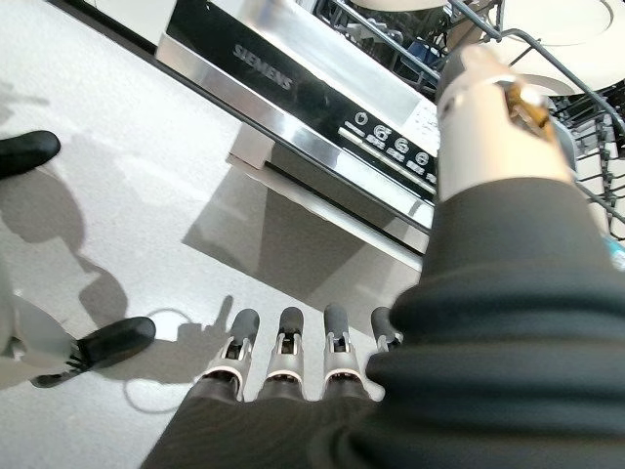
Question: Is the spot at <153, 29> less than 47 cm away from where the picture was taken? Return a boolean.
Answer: false

